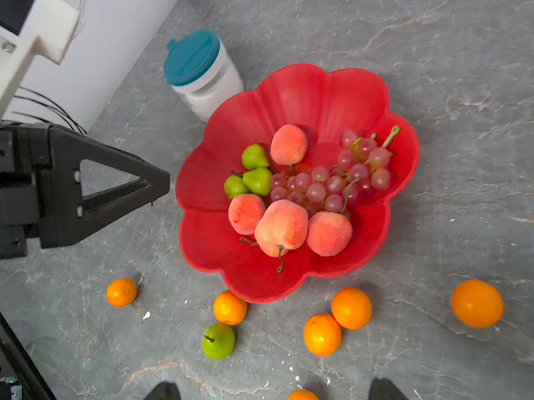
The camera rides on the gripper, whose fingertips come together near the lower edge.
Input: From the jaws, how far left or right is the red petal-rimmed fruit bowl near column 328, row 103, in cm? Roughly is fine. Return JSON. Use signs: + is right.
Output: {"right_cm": 7}
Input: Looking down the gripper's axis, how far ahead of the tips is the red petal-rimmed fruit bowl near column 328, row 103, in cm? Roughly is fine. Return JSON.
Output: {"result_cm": 30}
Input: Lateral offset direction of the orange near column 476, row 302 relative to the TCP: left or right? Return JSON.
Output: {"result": "right"}
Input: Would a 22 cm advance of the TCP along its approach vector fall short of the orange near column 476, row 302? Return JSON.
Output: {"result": false}
